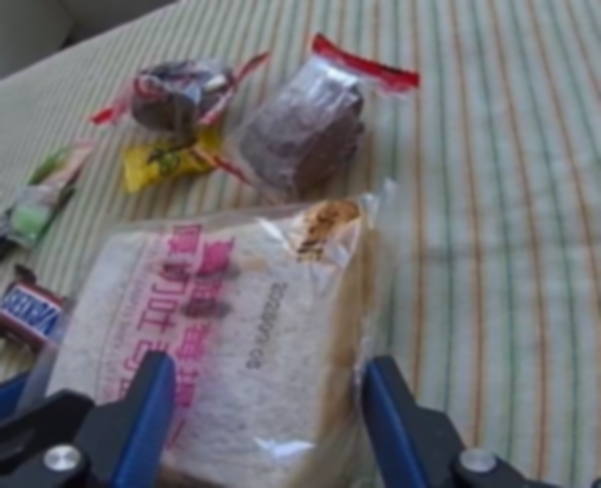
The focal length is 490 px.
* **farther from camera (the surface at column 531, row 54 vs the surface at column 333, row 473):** surface at column 531, row 54
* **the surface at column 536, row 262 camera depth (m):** 0.138
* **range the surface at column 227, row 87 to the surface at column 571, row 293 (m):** 0.162
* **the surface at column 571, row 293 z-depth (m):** 0.129
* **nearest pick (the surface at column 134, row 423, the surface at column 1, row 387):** surface at column 134, row 423
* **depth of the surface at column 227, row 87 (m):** 0.208
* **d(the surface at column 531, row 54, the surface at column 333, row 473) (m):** 0.173
